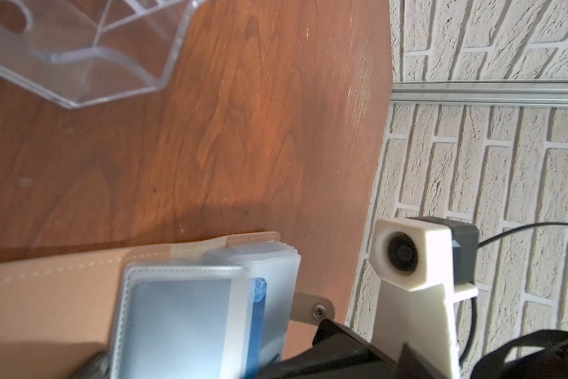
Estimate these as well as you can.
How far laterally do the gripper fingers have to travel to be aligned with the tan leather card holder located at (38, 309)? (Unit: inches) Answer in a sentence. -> Centering the tool tip on the tan leather card holder located at (38, 309) calls for a sideways translation of 2.3 in to the left.
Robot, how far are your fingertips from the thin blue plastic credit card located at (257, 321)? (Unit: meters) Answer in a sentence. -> From the end effector fingertips to the thin blue plastic credit card located at (257, 321) it is 0.040 m.
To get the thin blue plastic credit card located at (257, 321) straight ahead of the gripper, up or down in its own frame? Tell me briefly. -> Move down.
